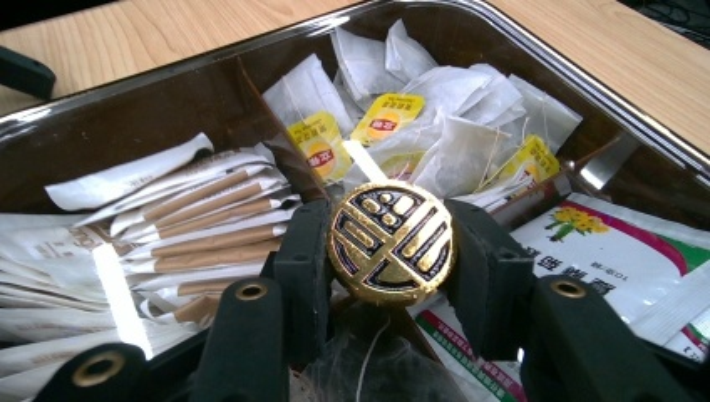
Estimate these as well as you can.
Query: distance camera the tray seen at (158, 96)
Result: 16.3cm.
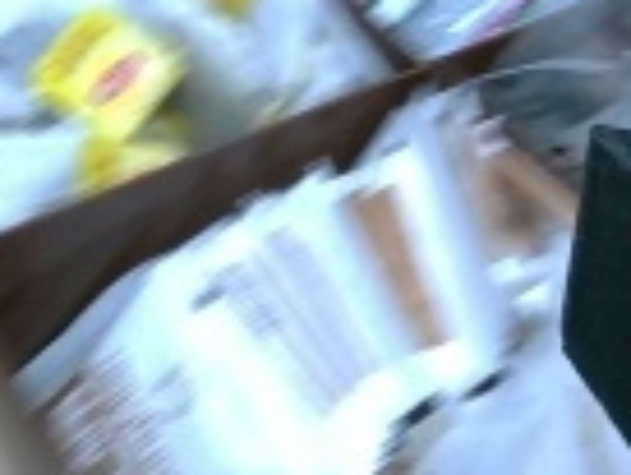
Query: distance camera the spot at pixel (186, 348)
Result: 20.3cm.
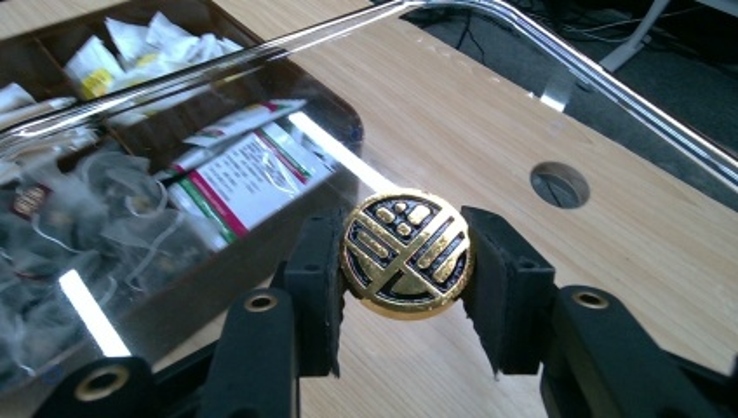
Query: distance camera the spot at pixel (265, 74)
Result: 30.4cm.
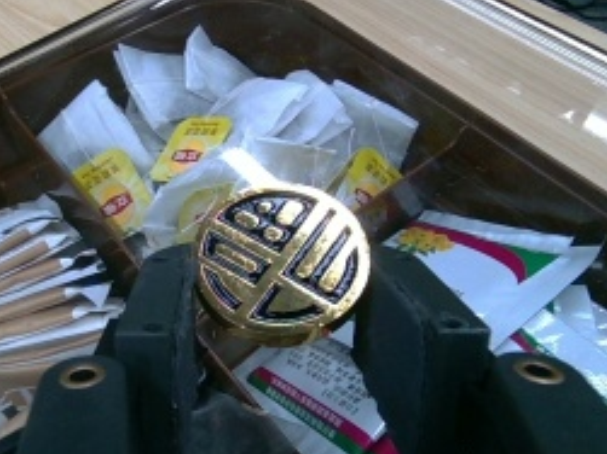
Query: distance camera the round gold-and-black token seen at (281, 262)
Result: 8.2cm.
